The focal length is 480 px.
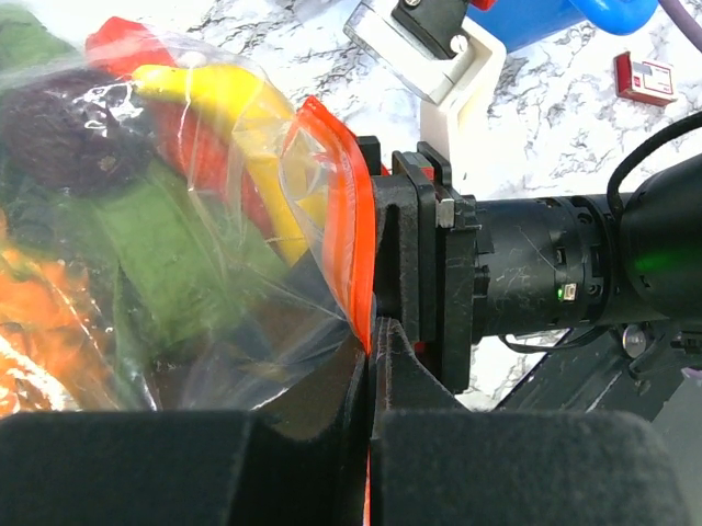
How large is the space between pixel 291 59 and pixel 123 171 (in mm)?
144

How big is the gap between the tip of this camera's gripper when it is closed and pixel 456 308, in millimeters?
28

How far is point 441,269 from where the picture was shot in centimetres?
15.0

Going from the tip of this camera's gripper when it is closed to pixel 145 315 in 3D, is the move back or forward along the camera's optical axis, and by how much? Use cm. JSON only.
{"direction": "forward", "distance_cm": 6.3}

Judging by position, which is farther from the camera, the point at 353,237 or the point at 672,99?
the point at 672,99

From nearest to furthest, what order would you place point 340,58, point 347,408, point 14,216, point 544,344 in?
point 347,408 < point 14,216 < point 340,58 < point 544,344

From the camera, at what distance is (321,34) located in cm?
31.6

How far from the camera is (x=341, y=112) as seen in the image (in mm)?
317

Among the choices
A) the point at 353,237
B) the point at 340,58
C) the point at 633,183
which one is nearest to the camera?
the point at 353,237

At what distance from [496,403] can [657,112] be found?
1.122 feet

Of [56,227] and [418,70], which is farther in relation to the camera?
[56,227]

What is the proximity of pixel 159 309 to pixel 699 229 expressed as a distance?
0.662 feet

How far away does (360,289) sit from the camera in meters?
0.126

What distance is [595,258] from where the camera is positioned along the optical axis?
17.0 centimetres

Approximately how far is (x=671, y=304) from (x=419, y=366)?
10.0 centimetres

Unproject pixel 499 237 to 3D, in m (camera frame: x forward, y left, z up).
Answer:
(0.171, -0.055, 0.009)

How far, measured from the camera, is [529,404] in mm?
357

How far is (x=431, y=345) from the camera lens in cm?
16.4

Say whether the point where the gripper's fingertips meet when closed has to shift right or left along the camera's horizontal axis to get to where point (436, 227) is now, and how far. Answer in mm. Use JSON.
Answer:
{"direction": "right", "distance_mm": 19}

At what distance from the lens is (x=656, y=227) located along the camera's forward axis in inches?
5.47

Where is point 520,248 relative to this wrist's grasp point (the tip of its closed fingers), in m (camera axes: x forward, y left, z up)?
(0.021, -0.054, 0.026)

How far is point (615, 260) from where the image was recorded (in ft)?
0.556

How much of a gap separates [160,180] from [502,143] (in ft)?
0.863

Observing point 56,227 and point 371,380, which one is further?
point 56,227

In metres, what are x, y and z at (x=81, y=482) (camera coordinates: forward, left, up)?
(0.032, 0.017, -0.014)

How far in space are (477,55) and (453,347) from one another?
0.098 m

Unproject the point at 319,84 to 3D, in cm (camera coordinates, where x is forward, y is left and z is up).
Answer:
(31.3, 1.9, 11.6)
